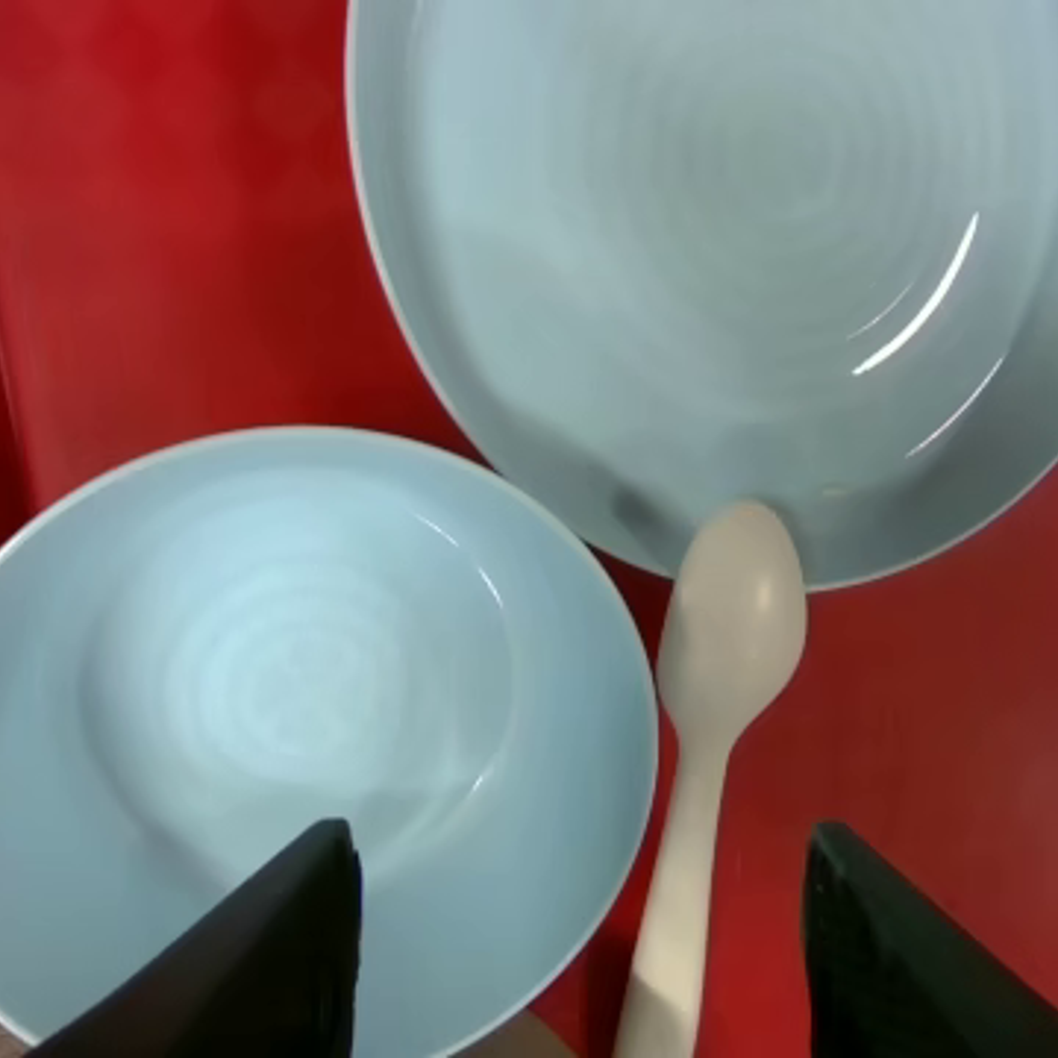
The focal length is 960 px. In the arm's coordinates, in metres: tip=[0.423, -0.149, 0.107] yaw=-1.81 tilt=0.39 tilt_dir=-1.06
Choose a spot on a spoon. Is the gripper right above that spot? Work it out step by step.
Spoon: at (736, 612)
Spot straight below the gripper: (427, 590)
Offset right in the image ≈ 0.058 m
Offset up in the image ≈ -0.001 m
Image right, in the arm's axes = (cos(yaw), sin(yaw)) = (cos(-1.81), sin(-1.81)) = (-0.237, -0.972)
Image up, in the arm's axes = (-sin(yaw), cos(yaw)) = (0.972, -0.237)
Move = offset right · image right + offset up · image up = 0.058 · (-0.237, -0.972) + (-0.001) · (0.972, -0.237) = (-0.015, -0.056) m
Goal = tip + move = (0.423, -0.149) + (-0.015, -0.056) = (0.408, -0.205) m
Distance to move = √((-0.015)² + (-0.056)²) = 0.058 m
Lined up (within 0.02 m)? 0.058 ≥ 0.02, so no
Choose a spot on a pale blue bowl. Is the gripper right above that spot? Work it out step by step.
Pale blue bowl: at (298, 633)
Spot straight below the gripper: (427, 590)
Offset right in the image ≈ -0.027 m
Offset up in the image ≈ -0.008 m
Image right, in the arm's axes = (cos(yaw), sin(yaw)) = (cos(-1.81), sin(-1.81)) = (-0.237, -0.972)
Image up, in the arm's axes = (-sin(yaw), cos(yaw)) = (0.972, -0.237)
Move = offset right · image right + offset up · image up = -0.027 · (-0.237, -0.972) + (-0.008) · (0.972, -0.237) = (-0.001, 0.028) m
Goal = tip + move = (0.423, -0.149) + (-0.001, 0.028) = (0.422, -0.121) m
Distance to move = √((-0.001)² + 0.028²) = 0.028 m
Lined up (within 0.02 m)? 0.028 ≥ 0.02, so no
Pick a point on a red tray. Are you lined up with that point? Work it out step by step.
Red tray: at (89, 145)
Spot straight below the gripper: (427, 590)
Offset right in the image ≈ -0.059 m
Offset up in the image ≈ 0.085 m
Image right, in the arm's axes = (cos(yaw), sin(yaw)) = (cos(-1.81), sin(-1.81)) = (-0.237, -0.972)
Image up, in the arm's axes = (-sin(yaw), cos(yaw)) = (0.972, -0.237)
Move = offset right · image right + offset up · image up = -0.059 · (-0.237, -0.972) + 0.085 · (0.972, -0.237) = (0.097, 0.037) m
Goal = tip + move = (0.423, -0.149) + (0.097, 0.037) = (0.520, -0.112) m
Distance to move = √(0.097² + 0.037²) = 0.104 m
Lined up (within 0.02 m)? 0.104 ≥ 0.02, so no
